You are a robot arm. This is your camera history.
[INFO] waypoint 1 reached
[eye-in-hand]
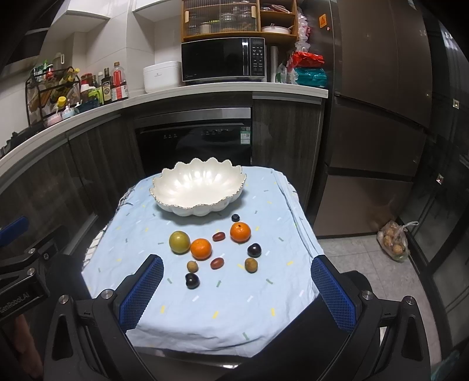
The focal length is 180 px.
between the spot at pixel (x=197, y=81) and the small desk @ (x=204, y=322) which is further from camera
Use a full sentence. Of the spot at pixel (x=197, y=81) and the small desk @ (x=204, y=322), the more remote from the camera is the spot at pixel (x=197, y=81).
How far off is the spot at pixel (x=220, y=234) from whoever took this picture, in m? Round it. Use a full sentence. Seen from the camera, the spot at pixel (x=220, y=234) lies at a depth of 0.41 metres.
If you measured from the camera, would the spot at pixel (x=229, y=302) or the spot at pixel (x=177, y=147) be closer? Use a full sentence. Between the spot at pixel (x=229, y=302) and the spot at pixel (x=177, y=147), the lens is nearest to the spot at pixel (x=229, y=302).
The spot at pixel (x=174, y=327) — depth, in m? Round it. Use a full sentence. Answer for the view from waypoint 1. The camera sees the spot at pixel (x=174, y=327) at a depth of 0.24 metres.
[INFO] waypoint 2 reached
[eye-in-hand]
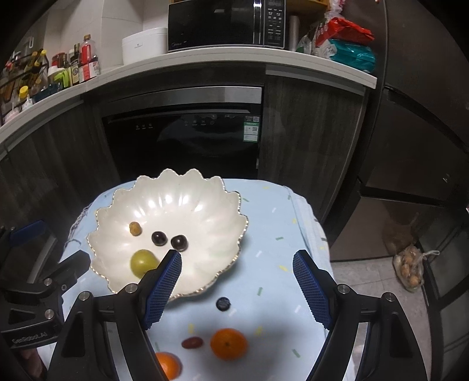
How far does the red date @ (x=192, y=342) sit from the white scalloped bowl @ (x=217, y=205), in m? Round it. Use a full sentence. The segment joining the white scalloped bowl @ (x=217, y=205) and the red date @ (x=192, y=342) has a length of 0.25 metres.
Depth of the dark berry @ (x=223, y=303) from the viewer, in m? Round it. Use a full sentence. The range from the camera to the dark berry @ (x=223, y=303) is 0.23 metres.
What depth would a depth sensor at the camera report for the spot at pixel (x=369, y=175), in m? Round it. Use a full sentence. In camera coordinates, the spot at pixel (x=369, y=175) has a depth of 0.46 metres.
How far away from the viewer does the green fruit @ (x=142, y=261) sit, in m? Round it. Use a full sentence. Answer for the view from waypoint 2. The green fruit @ (x=142, y=261) has a depth from the camera of 0.24 metres.
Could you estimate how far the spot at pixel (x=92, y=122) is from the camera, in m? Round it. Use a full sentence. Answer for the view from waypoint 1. The spot at pixel (x=92, y=122) appears at a camera distance of 0.50 metres.
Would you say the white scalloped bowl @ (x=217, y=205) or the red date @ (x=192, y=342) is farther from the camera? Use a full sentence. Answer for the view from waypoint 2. Of the two, the white scalloped bowl @ (x=217, y=205) and the red date @ (x=192, y=342), the farther is the white scalloped bowl.
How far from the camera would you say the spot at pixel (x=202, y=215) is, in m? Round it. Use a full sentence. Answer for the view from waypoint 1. Seen from the camera, the spot at pixel (x=202, y=215) lies at a depth of 0.45 metres.
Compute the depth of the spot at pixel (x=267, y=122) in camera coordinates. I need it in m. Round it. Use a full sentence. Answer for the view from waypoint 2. The z-distance from the camera to the spot at pixel (x=267, y=122) is 0.50 metres.
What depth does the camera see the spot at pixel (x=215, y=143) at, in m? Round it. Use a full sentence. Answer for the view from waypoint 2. In camera coordinates, the spot at pixel (x=215, y=143) has a depth of 0.56 metres.
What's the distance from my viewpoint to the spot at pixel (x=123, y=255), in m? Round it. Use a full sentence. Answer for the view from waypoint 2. The camera is separated from the spot at pixel (x=123, y=255) by 0.28 metres.
